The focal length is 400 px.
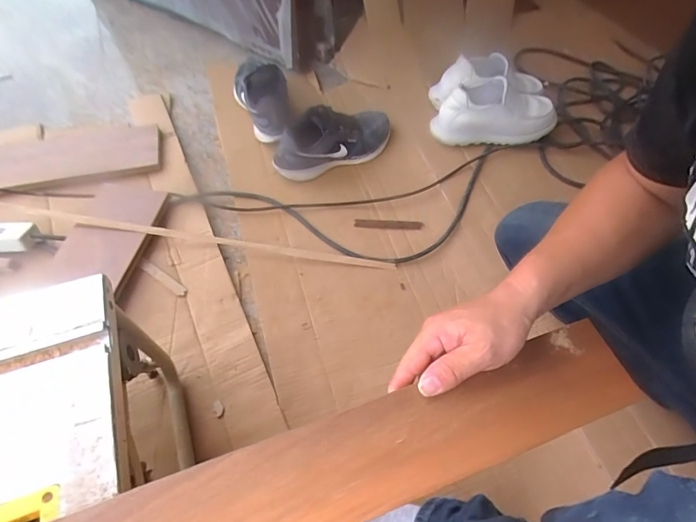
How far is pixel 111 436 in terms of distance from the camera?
0.34 m

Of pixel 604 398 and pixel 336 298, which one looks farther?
pixel 336 298

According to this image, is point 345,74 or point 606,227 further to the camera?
point 345,74

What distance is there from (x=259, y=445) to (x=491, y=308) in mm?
226

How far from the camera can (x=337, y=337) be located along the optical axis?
69.6 centimetres

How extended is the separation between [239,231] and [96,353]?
0.45 m

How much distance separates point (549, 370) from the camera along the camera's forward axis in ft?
1.19

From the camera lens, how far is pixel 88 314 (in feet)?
1.31

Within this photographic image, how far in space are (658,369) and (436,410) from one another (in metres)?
0.33

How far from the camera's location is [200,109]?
1.03m

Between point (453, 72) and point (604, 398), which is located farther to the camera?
point (453, 72)

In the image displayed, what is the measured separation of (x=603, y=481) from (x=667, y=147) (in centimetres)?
48.2

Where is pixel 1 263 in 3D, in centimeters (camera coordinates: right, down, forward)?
(-62.8, 0.5, 72.2)

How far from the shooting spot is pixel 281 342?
2.243ft

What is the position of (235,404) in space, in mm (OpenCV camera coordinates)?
(-177, 227, 629)

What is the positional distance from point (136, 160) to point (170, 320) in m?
0.39

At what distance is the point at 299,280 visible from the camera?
0.75 metres

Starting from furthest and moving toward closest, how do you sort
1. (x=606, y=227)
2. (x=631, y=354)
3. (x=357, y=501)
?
(x=631, y=354), (x=606, y=227), (x=357, y=501)

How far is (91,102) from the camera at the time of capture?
103.6 centimetres

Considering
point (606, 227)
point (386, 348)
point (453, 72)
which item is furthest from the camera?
point (453, 72)

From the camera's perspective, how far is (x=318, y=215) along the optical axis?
2.731 ft

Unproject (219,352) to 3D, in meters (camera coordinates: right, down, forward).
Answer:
(-0.215, 0.154, 0.668)

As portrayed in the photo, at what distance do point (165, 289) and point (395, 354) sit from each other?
0.43m
